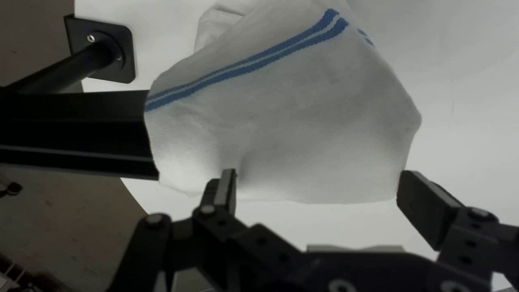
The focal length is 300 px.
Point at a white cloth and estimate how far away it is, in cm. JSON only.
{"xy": [284, 106], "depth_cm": 16.8}
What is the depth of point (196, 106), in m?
0.176
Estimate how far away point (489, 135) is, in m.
0.409
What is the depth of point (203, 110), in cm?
17.5
